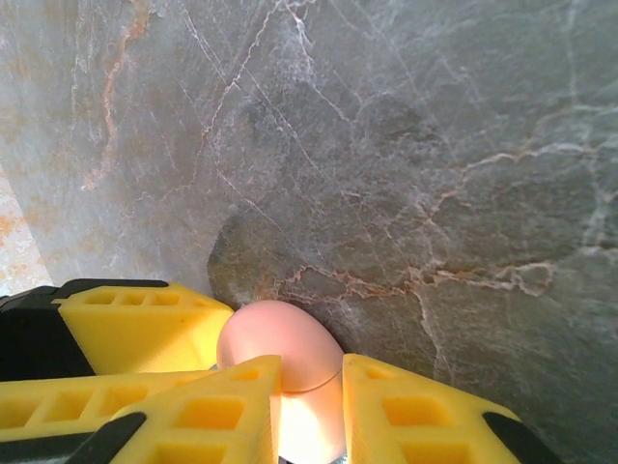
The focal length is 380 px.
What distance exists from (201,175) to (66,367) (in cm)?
8.4

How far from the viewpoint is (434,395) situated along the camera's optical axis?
6.9cm

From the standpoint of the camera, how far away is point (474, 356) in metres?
0.075

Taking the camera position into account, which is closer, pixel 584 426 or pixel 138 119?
pixel 584 426

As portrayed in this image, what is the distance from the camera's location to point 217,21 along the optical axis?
0.095 meters

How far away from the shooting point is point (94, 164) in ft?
0.681

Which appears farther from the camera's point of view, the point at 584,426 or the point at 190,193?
the point at 190,193

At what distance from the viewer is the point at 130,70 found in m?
0.137

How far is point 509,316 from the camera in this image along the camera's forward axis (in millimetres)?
67

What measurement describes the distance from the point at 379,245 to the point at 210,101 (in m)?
0.065

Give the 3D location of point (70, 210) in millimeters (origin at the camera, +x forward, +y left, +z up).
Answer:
(293, 190, 15)

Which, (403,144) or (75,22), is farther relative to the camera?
(75,22)

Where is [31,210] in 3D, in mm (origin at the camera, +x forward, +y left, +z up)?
(445, 335, 22)

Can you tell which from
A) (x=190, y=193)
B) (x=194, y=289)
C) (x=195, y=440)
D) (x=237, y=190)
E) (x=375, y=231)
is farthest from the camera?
(x=194, y=289)

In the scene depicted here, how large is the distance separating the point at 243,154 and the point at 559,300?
8.2cm

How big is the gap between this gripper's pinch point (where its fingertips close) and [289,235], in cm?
3.6

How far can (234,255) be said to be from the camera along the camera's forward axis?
13.0 cm

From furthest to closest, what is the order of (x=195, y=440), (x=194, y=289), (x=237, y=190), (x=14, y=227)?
(x=14, y=227) → (x=194, y=289) → (x=237, y=190) → (x=195, y=440)

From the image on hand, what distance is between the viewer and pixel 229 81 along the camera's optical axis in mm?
100

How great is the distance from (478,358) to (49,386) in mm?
101

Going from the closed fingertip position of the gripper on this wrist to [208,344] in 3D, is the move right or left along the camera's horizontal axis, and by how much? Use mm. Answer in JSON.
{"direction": "left", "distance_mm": 39}

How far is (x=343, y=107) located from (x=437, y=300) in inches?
1.72

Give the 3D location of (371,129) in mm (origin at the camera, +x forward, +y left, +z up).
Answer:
(74, -11, 20)

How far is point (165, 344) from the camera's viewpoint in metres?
0.137

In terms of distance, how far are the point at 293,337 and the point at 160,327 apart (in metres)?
0.060

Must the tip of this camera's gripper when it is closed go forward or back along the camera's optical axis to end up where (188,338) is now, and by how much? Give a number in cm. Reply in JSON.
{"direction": "forward", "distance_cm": 4.5}

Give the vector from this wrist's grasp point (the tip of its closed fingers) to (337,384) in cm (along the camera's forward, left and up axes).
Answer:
(0.3, -0.6, -0.5)
